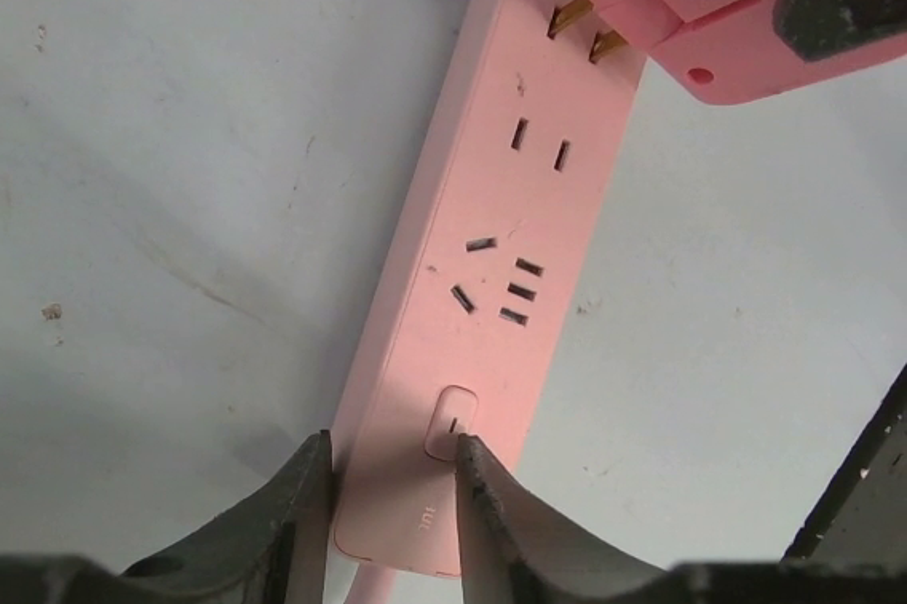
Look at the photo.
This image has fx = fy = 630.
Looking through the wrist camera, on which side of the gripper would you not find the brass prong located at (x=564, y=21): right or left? left
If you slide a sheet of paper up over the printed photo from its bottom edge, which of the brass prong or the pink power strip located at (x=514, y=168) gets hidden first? the pink power strip
